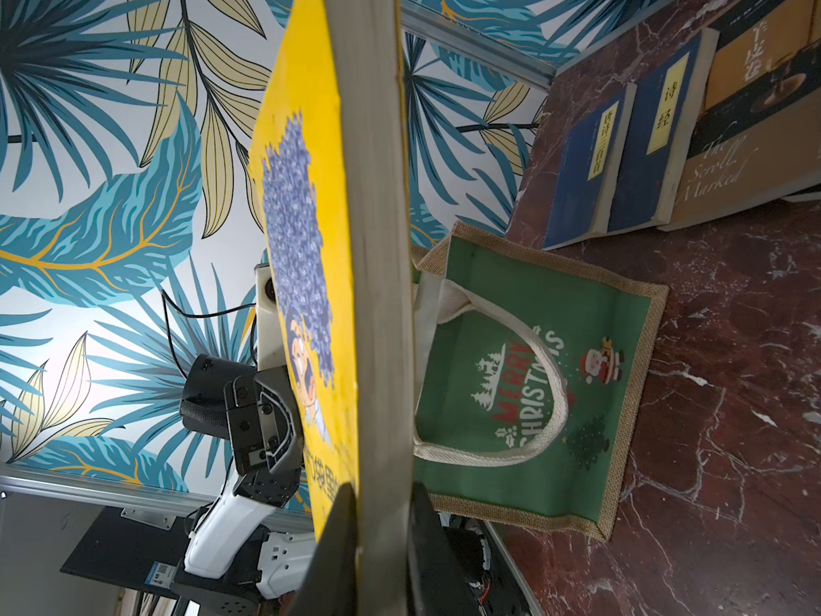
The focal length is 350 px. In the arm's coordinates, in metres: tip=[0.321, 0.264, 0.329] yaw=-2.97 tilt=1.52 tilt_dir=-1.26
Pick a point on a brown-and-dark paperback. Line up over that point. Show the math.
Brown-and-dark paperback: pixel (771, 107)
Going straight down, the gripper lands: right of the picture
Gap right in the picture: about 0.166 m (measured parallel to the ground, though from here the point appears left of the landing spot)
Gap up in the picture: about 0.270 m
Picture right, in the arm's axes = (cos(yaw), sin(yaw)) = (cos(-2.97), sin(-2.97)) = (-0.985, -0.171)
Picture up, in the arm's axes = (-sin(yaw), cos(yaw)) = (0.171, -0.985)
Move = gap right * picture right + gap up * picture up = 0.166 * (-0.985, -0.171) + 0.270 * (0.171, -0.985) = (-0.117, -0.294) m
Goal = tip + move = (0.321, 0.264) + (-0.117, -0.294) = (0.204, -0.030) m
Distance to move = sqrt((-0.117)^2 + (-0.294)^2) = 0.316 m
Lined up already (within 0.02 m)? 0.316 >= 0.02, so no
